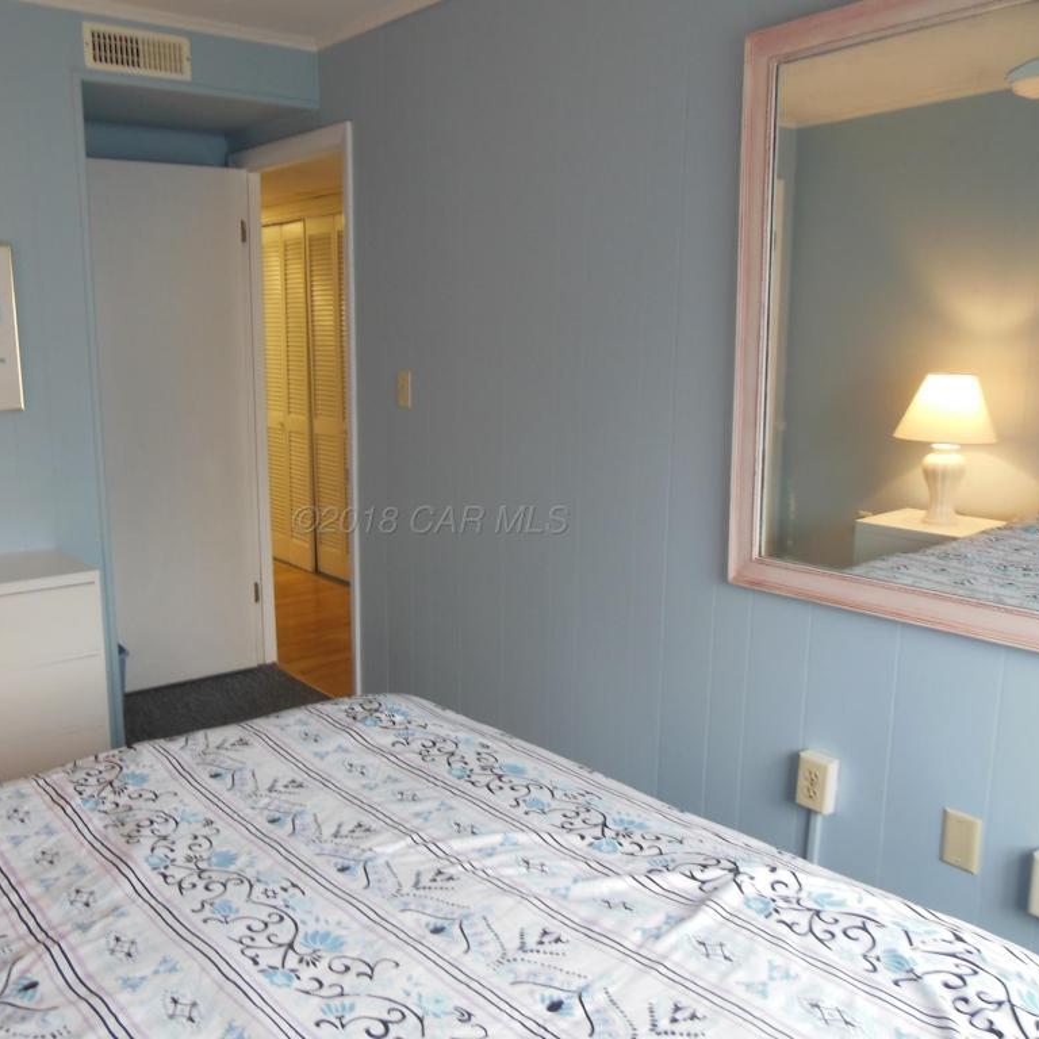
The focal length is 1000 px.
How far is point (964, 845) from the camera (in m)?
1.95
